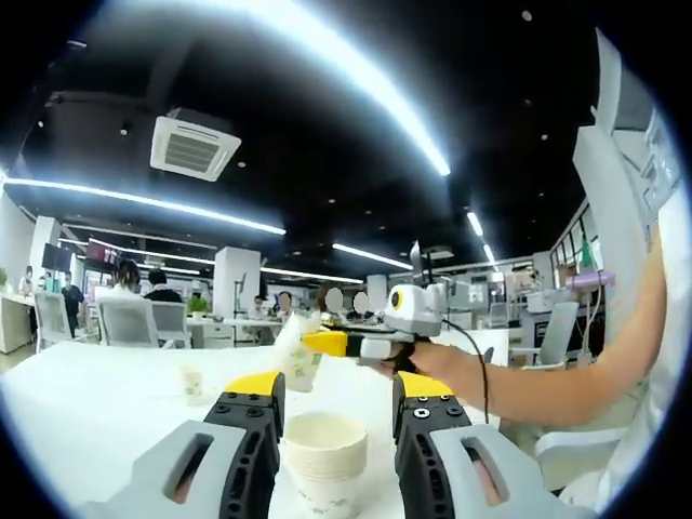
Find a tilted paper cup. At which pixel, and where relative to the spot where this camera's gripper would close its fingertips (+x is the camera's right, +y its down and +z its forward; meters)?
(298, 362), offset (-0.044, 0.047, 0.101)

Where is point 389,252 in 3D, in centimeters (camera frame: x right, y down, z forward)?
(111.8, -43.4, 544.8)

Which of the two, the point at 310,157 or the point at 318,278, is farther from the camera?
the point at 318,278

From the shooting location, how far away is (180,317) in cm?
167.7

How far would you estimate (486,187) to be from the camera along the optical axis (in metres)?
2.832

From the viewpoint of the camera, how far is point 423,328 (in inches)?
10.94

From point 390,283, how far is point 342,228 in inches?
73.22

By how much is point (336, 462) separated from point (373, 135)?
2533mm

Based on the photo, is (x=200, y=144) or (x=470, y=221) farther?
(x=470, y=221)

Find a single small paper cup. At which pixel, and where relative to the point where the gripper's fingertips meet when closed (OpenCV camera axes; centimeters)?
[193, 382], offset (-29.8, 17.3, 22.1)

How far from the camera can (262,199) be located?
10.582 feet

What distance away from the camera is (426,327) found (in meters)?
0.279

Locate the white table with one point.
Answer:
(108,406)

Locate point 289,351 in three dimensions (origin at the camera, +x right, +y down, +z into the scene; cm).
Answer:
(-5.7, 8.5, 22.5)

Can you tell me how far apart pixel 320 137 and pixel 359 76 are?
903 mm

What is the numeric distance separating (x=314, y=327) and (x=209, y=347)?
2.614 meters

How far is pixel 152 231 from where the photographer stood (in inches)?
154.27

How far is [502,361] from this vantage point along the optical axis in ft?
2.031

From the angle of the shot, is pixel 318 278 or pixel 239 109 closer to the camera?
pixel 239 109

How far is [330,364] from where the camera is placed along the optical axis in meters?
0.852
